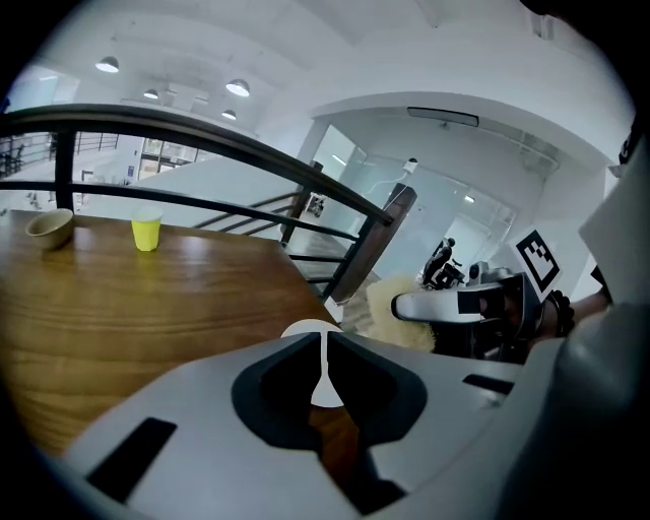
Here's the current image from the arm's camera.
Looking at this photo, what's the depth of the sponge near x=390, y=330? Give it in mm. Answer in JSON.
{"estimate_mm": 144}

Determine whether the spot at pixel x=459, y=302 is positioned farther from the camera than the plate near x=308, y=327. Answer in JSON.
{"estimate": false}

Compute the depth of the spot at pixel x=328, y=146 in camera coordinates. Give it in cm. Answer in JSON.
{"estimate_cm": 308.6}

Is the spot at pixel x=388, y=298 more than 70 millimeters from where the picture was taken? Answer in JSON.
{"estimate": true}

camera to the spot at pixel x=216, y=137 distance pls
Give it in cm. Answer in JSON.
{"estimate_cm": 28.5}

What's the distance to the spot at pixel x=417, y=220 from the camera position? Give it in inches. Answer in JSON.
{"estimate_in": 107.7}

